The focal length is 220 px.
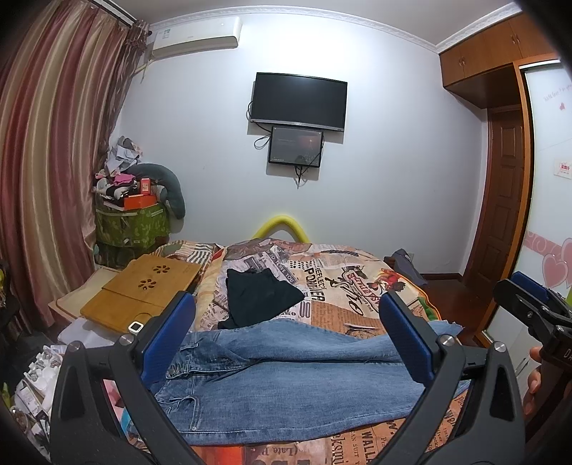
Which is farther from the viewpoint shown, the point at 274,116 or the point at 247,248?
the point at 274,116

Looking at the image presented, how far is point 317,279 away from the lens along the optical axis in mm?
877

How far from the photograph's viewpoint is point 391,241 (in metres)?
1.892

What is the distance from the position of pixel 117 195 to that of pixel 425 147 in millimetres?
2604

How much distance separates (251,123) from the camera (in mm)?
1597

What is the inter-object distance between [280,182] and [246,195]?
30.1cm

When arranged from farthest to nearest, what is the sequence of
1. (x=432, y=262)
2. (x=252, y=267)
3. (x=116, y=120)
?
(x=432, y=262), (x=116, y=120), (x=252, y=267)

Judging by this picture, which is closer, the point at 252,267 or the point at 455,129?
the point at 252,267

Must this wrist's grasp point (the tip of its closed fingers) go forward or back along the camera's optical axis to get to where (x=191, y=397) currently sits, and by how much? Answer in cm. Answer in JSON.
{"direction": "forward", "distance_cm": 12.4}

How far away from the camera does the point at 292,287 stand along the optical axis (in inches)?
25.45

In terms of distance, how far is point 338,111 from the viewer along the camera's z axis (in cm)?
150.8

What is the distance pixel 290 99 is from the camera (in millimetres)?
1481

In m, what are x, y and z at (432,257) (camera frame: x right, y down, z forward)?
(1.553, 0.286, 1.955)

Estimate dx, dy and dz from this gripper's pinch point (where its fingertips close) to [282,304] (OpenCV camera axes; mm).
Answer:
(-12, 170, 460)

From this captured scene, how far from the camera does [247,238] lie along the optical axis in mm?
1857

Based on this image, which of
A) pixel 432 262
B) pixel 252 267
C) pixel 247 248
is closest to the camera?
pixel 252 267

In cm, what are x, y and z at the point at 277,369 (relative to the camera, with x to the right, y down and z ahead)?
(-1.7, 24.7, 33.5)

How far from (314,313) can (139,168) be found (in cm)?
171.0

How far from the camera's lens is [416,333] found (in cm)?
7.5

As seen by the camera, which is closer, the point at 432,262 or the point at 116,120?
the point at 116,120

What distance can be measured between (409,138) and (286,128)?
43.35 inches

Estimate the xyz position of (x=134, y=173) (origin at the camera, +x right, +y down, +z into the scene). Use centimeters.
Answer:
(-123.0, -46.3, 141.8)

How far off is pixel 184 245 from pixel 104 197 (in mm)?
866

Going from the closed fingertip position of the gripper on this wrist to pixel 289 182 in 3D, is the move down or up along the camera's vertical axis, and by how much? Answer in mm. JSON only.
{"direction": "up", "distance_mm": 417}

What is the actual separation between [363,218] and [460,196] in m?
1.202

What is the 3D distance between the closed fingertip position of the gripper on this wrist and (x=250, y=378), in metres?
0.283

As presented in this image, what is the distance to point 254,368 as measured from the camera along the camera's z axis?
1.118ft
